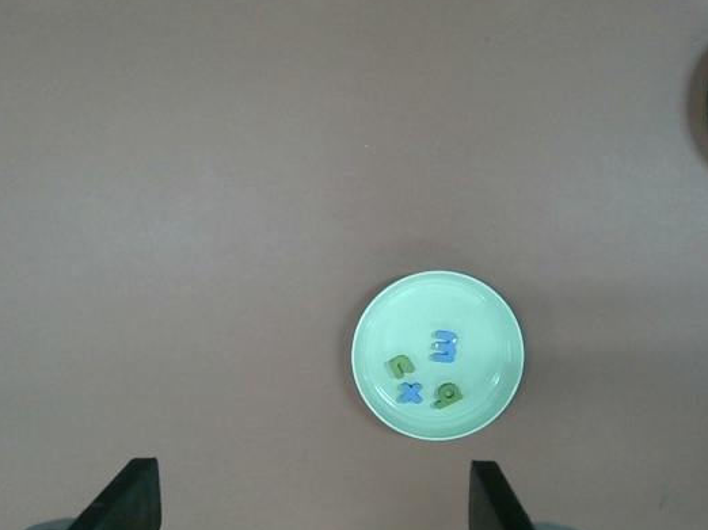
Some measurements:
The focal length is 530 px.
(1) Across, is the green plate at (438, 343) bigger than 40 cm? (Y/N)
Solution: N
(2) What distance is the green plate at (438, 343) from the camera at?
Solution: The green plate at (438, 343) has a depth from the camera of 63.1 cm.
